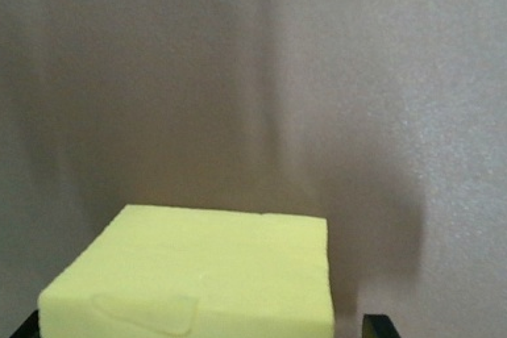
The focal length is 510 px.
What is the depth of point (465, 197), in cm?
15.0
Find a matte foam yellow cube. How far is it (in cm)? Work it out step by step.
Pixel: (186, 326)
Opposite edges: (41, 331), (332, 331)
Size in pixels = 332 − 41 = 291 px
Real size ≈ 6.1 cm
Depth = focal length × real size ÷ size in pixels = 510 × 6.1 ÷ 291 = 10.7 cm
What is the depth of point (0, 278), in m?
0.173
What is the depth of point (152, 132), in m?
0.155
